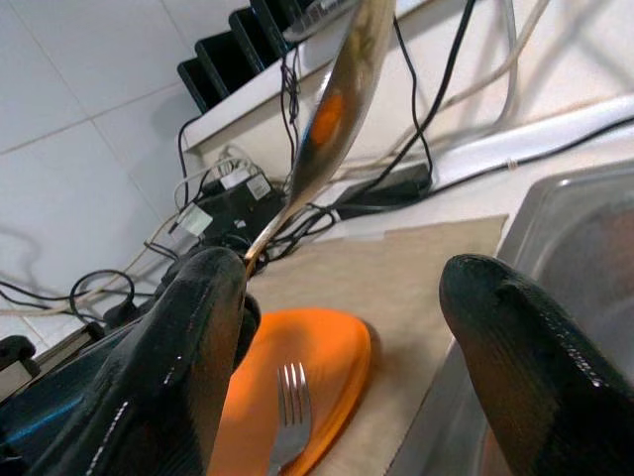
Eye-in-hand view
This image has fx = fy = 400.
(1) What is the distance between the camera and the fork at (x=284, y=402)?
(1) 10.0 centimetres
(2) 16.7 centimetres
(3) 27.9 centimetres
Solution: (3)
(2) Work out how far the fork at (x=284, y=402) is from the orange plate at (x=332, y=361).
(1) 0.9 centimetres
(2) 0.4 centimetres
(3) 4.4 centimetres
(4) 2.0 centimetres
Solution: (3)
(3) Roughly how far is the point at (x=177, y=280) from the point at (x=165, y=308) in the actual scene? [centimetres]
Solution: 1.1 centimetres
